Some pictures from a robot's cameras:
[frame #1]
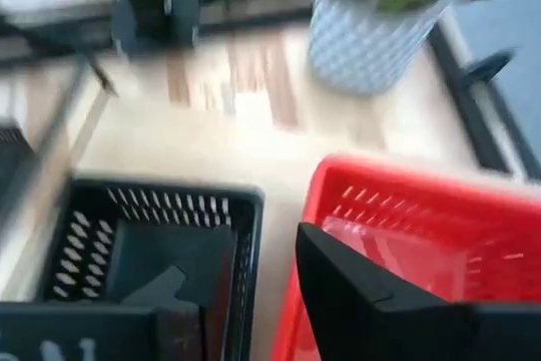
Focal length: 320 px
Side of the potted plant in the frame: right.
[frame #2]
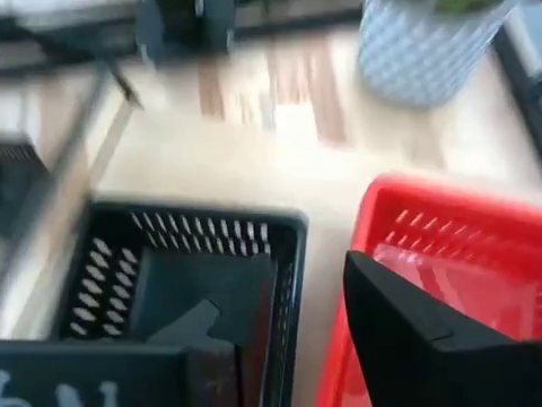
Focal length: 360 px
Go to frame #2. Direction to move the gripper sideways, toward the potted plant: right.
